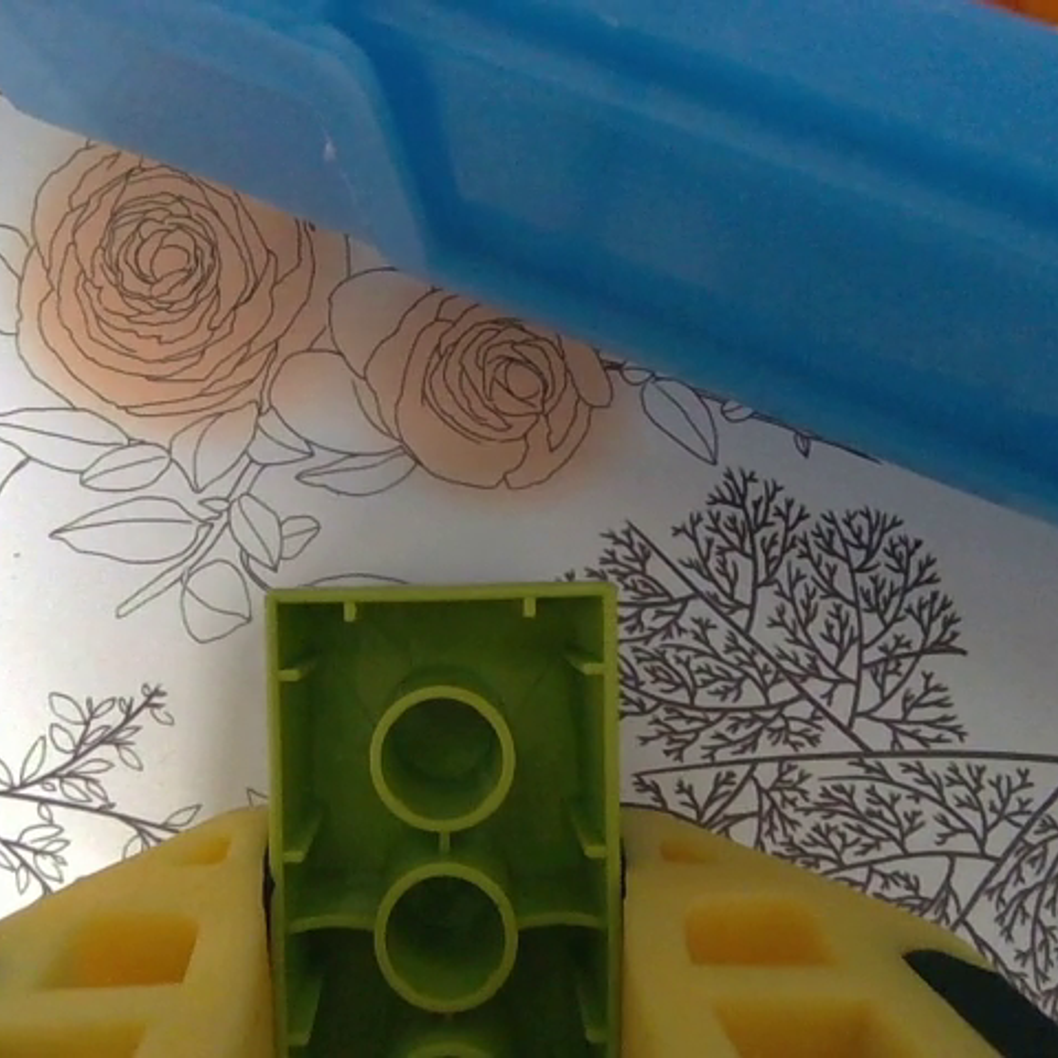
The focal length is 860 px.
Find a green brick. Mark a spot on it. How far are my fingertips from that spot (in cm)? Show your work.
Where the fingertips would meet: at (442, 856), depth ≈ 9.3 cm
Green brick: at (448, 838), depth ≈ 8.2 cm
Forward = object depth − fingertip depth = 8.2 − 9.3 = -1.1 cm
Right of the fingertips ≈ 0.0 cm
Down from the fingertips ≈ -0.6 cm
Distance = √(forward² + right² + down²) = √((-1.1)² + 0.0² + (-0.6)²) = 1.3 cm
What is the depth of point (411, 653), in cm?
9.0
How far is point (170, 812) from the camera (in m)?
0.10
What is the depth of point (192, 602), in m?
0.10
